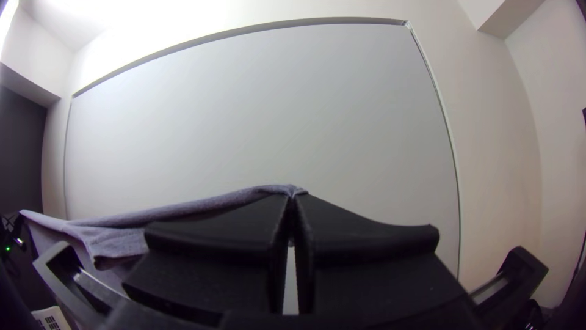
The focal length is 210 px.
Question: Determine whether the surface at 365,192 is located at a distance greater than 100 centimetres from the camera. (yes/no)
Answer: no

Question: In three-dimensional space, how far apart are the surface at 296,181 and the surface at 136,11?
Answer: 125.5 centimetres

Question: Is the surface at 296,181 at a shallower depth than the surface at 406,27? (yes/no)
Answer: yes

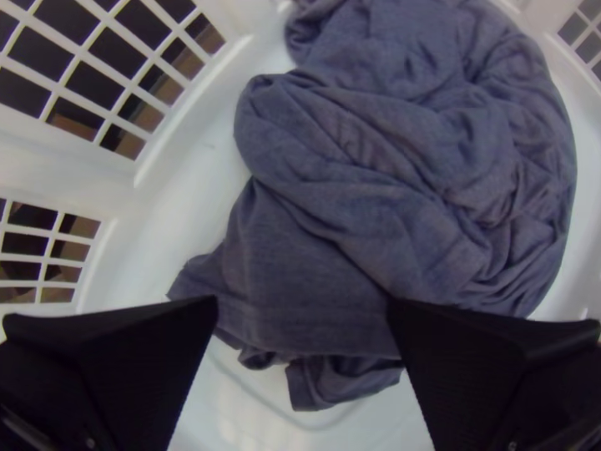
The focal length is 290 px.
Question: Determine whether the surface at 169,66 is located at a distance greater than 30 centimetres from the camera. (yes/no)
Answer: no

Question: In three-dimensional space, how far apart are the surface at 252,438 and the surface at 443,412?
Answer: 14.0 centimetres

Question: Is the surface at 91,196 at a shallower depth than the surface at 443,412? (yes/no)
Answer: no

